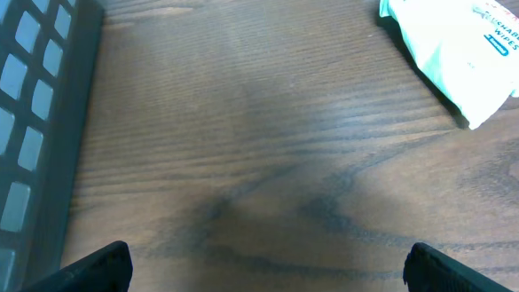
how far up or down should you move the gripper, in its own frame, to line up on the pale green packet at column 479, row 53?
It's 0.051 m up in the gripper's frame.

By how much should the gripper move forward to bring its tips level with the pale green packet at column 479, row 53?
Looks like 0.123 m.

